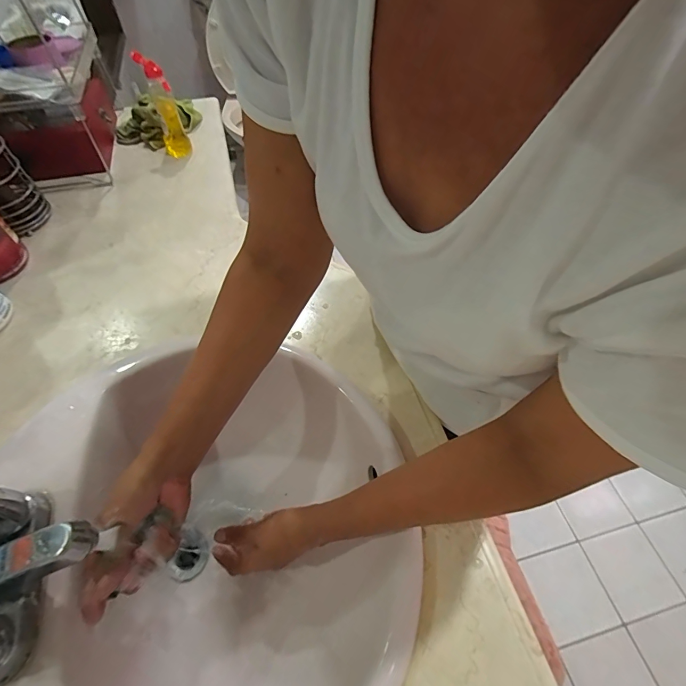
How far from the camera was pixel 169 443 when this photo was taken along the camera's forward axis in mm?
365

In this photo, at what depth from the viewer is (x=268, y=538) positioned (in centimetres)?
38.4

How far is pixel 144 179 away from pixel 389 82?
75.6cm

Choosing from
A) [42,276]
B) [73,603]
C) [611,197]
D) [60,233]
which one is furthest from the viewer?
[60,233]

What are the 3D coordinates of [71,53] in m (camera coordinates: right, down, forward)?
(-0.542, -0.578, 0.760)

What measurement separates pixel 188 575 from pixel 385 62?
55.9 centimetres

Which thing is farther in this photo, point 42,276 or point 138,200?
point 138,200

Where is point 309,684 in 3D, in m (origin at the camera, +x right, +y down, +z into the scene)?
(-0.032, 0.325, 0.363)

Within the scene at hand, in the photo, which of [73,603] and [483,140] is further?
[73,603]

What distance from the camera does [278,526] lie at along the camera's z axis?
388 mm

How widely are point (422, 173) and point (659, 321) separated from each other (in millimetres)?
118

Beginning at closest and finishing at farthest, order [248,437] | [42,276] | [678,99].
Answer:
[678,99] < [248,437] < [42,276]

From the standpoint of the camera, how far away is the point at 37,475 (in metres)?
0.394

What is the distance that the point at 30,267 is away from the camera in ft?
2.017

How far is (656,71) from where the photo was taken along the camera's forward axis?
0.107 meters

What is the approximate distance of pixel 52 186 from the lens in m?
0.721

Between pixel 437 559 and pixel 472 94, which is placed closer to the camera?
pixel 472 94

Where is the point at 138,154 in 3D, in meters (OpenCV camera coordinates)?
(-0.439, -0.404, 0.817)

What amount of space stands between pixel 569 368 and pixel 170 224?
69.1 centimetres

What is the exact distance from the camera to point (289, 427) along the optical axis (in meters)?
0.528

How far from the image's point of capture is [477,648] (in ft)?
1.108

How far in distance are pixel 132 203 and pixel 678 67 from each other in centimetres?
81.3

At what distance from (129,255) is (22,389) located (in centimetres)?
25.5
